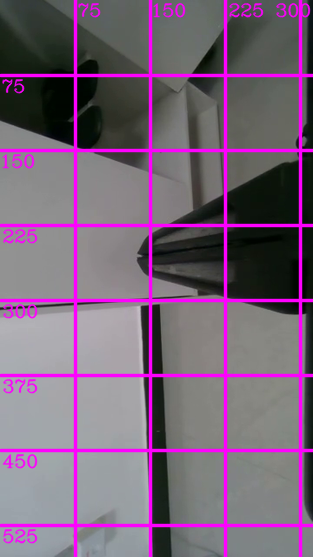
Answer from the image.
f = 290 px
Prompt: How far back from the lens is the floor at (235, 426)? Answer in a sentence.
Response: I'd estimate 62.5 cm.

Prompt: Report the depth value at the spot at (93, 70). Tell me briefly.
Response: Maybe 45.4 cm.

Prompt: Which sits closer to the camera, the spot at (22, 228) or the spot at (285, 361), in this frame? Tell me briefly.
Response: Should be the spot at (22, 228).

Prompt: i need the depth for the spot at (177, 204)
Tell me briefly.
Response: Estimated at 52.1 cm.

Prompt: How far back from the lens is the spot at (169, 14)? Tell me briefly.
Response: Estimated at 44.7 cm.

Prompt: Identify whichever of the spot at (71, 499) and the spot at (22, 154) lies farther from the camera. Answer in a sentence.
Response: It would be the spot at (71, 499).

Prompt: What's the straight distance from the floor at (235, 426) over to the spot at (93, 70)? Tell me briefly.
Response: Around 73.2 cm.

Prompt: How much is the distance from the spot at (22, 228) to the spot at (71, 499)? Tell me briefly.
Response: Around 58.0 cm.

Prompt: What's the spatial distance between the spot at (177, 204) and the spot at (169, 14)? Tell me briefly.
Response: Just about 29.2 cm.

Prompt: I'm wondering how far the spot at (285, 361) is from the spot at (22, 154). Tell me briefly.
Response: 55.2 cm

